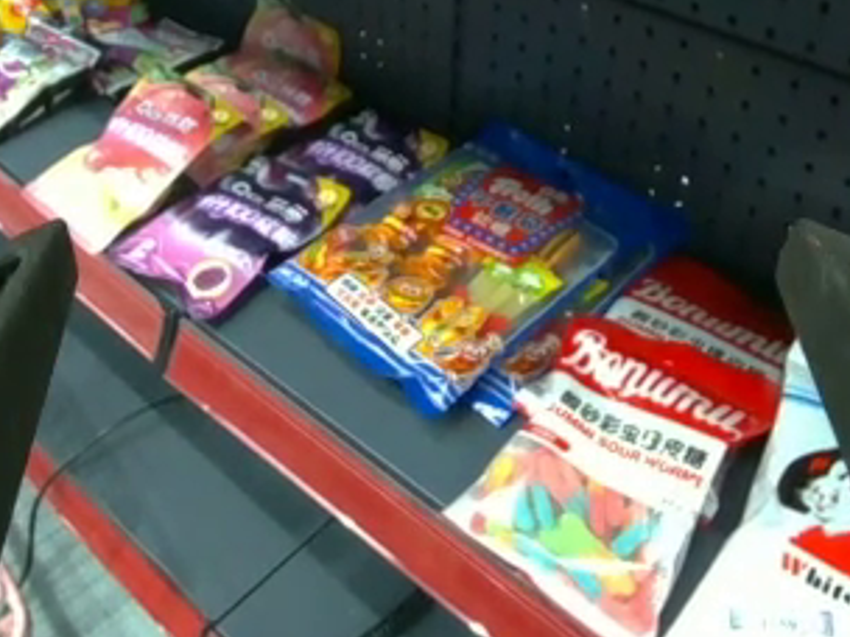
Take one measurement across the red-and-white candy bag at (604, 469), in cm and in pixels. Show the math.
Actual size ~ 10.4 cm
Endpoints: (522, 427), (698, 518)
Apparent size = sqrt((698 - 522)**2 + (518 - 427)**2) = 198 px
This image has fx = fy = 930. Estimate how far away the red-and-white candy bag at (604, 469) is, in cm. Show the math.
Depth = focal length * actual size / apparent size = 930 * 10.4 / 198 = 48.8 cm
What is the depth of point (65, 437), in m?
1.073
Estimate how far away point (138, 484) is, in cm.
102.4
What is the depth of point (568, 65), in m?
0.667
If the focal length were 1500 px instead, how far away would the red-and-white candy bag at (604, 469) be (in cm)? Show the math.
Depth = focal length * actual size / apparent size = 1500 * 10.4 / 198 = 78.8 cm
